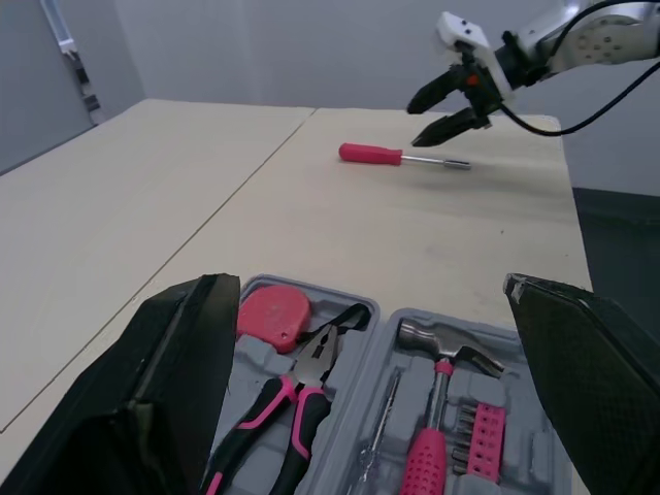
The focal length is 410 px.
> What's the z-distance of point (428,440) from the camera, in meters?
0.231 m.
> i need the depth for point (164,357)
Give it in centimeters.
6.1 cm.
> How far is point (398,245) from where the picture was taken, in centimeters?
39.8 cm.
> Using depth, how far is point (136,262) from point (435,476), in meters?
0.333 m.
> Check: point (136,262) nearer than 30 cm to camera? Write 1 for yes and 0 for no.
0
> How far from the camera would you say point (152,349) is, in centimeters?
6.2 cm.
